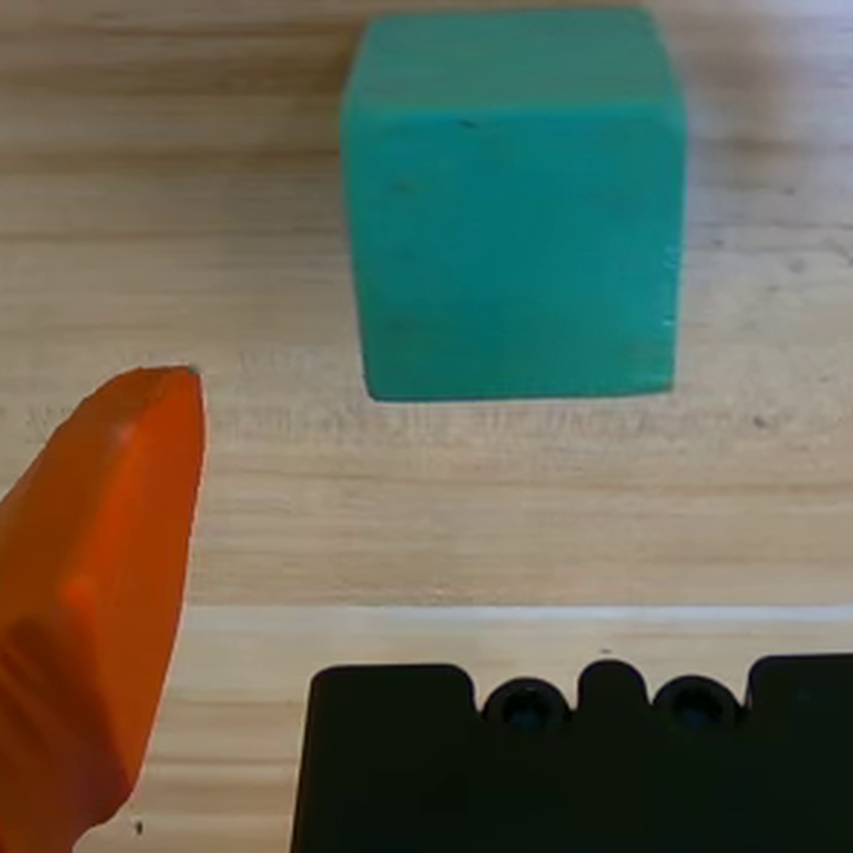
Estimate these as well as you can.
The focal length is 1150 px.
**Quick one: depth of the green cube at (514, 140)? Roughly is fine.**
about 13 cm

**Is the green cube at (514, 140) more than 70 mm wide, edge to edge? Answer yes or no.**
no

